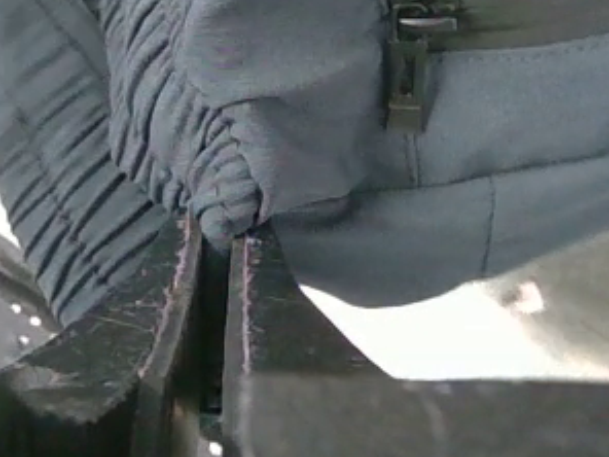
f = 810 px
[INFO] distance camera to the spot at (531,33): 147 mm
[INFO] estimated depth of the spot at (521,435): 34 mm
[INFO] farther from viewpoint the spot at (560,93) vs the spot at (204,357): The spot at (560,93)
